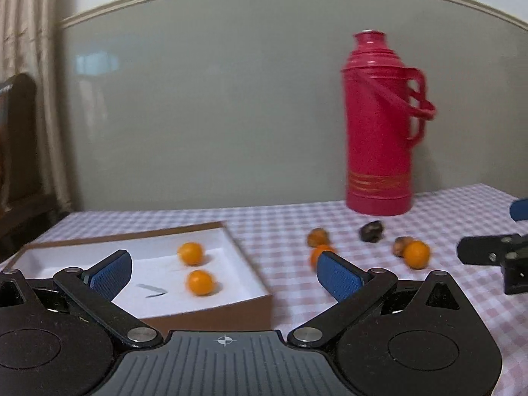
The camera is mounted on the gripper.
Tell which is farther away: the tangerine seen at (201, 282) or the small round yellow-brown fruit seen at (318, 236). the small round yellow-brown fruit
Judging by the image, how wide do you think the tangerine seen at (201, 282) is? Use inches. approx. 1.3 inches
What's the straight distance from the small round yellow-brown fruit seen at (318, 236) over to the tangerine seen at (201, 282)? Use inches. approx. 7.5 inches
